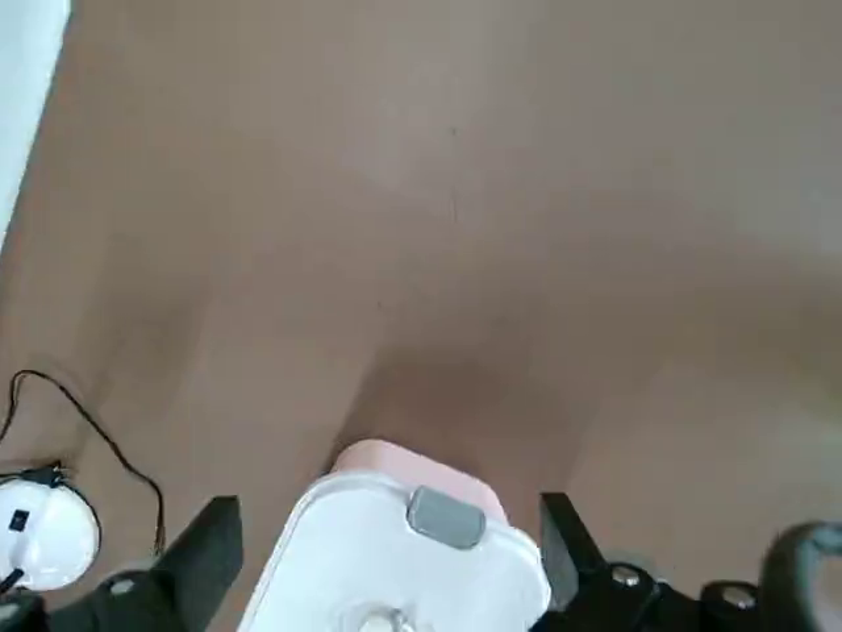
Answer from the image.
Q: For alignment with the white lid at (349, 566), is a left correction of the hand required?
A: yes
Q: How far must the end effector move forward until its tips are level with the white lid at (349, 566)? Reply in plain English.
A: 0.247 m or so.
Q: I'm the arm. In my wrist camera, how far is the white lid at (349, 566) above or below where I'm pointing? Reply in plain English.
A: Go 0.182 m down.
